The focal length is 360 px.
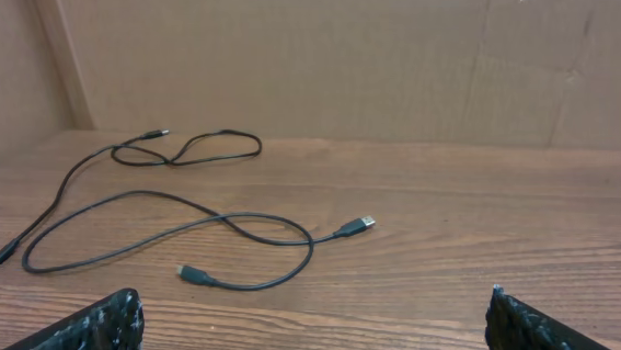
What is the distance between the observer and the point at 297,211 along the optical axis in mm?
433

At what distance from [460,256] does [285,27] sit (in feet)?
1.373

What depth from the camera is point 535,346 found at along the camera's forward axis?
0.073m

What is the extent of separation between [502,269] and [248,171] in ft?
1.146

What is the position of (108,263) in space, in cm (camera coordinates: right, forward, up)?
(-20.2, 35.9, -8.9)

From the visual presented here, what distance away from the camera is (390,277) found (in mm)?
332

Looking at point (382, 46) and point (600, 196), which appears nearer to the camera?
point (600, 196)

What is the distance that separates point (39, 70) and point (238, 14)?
0.381 metres

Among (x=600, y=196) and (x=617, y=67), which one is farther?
(x=617, y=67)

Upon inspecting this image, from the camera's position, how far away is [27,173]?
537 millimetres

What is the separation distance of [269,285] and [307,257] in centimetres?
5.0

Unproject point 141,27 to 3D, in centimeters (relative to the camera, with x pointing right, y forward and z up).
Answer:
(-27.5, 59.0, 24.0)

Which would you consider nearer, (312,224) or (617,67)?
(312,224)

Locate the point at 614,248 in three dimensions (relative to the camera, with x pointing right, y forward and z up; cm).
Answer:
(31.7, 35.7, -7.6)

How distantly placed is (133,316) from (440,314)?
0.875 feet

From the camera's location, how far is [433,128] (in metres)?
0.597

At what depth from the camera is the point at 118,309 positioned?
0.084 meters

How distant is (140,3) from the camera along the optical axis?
0.574 metres

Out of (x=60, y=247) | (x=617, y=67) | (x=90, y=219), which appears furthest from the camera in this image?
(x=617, y=67)

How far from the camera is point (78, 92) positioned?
2.169 ft

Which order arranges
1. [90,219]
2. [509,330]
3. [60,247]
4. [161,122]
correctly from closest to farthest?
[509,330], [60,247], [90,219], [161,122]

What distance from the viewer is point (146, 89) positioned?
639 millimetres

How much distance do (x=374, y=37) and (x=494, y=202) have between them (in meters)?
0.299
